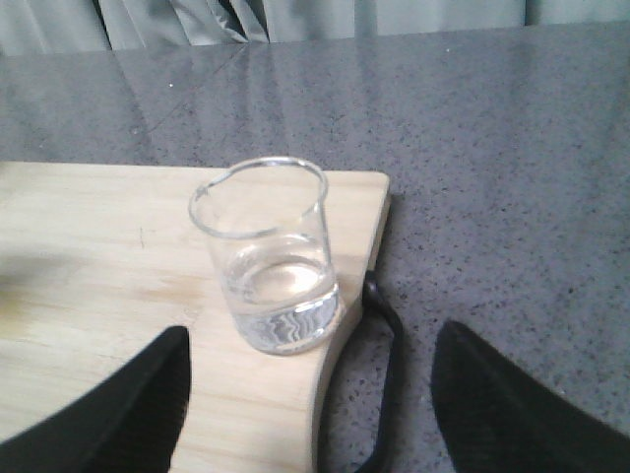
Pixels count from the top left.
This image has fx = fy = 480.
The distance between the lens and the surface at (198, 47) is 0.610 m.
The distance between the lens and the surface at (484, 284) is 0.223 m.
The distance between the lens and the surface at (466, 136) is 0.340 m.
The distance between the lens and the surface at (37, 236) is 0.273 m.
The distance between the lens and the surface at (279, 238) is 0.155 m.
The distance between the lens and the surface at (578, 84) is 0.385 m.
